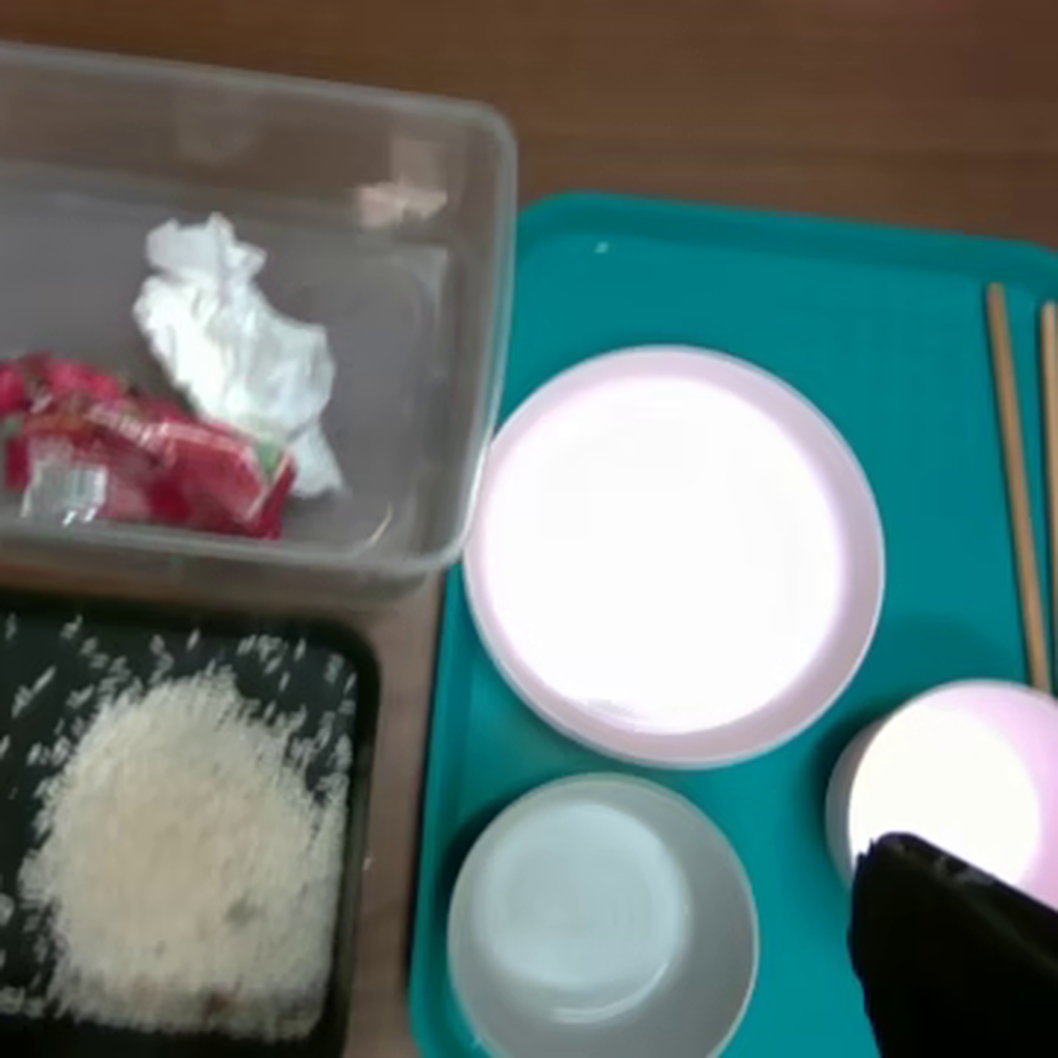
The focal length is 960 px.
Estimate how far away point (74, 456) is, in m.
0.409
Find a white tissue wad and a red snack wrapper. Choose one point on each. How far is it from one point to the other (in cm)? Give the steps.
White tissue wad: at (245, 357), depth ≈ 40.2 cm
Red snack wrapper: at (116, 459), depth ≈ 40.5 cm
Gap across the image ≈ 7.0 cm
Depth gap = 40.5 - 40.2 = 0.3 cm
Straight-line distance = sqrt(gap across the image^2 + depth gap^2) = sqrt(7.0^2 + 0.3^2) = 7.0 cm
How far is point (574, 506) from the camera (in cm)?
43.7
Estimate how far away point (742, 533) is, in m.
0.438
